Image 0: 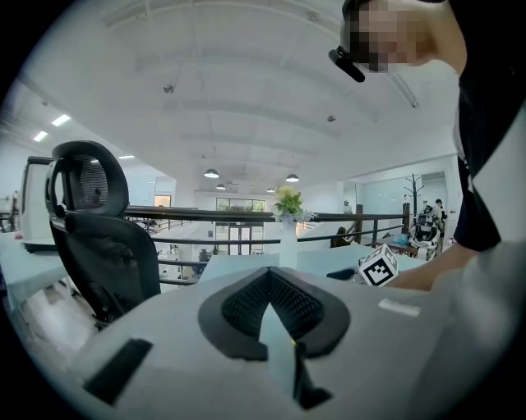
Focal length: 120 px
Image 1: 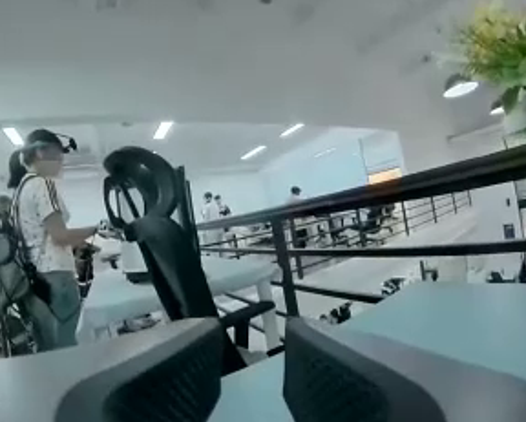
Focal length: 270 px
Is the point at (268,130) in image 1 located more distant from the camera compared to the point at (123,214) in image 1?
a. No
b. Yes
b. Yes

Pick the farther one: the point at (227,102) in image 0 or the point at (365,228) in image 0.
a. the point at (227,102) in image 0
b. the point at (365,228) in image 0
b. the point at (365,228) in image 0

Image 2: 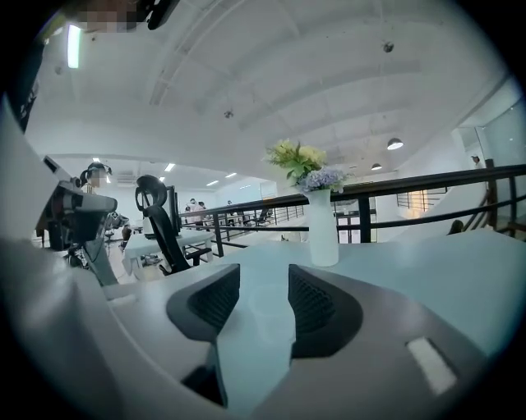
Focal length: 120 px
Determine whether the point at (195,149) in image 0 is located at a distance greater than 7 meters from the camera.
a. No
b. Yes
a. No

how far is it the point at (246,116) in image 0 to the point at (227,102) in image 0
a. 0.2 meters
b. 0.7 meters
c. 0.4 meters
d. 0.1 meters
b. 0.7 meters

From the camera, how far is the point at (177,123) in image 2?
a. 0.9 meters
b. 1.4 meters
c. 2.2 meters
c. 2.2 meters

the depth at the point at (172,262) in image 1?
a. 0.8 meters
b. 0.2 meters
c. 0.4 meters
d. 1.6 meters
c. 0.4 meters

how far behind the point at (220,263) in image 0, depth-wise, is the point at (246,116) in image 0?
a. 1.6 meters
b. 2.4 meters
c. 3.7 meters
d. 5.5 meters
b. 2.4 meters

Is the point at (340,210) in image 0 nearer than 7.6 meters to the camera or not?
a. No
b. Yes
b. Yes

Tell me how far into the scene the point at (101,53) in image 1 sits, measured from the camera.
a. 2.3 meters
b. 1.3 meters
a. 2.3 meters

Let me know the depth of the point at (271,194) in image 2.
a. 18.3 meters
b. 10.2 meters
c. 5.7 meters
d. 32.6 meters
c. 5.7 meters

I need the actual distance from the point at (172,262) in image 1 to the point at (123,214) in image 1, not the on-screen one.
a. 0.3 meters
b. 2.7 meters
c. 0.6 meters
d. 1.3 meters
a. 0.3 meters

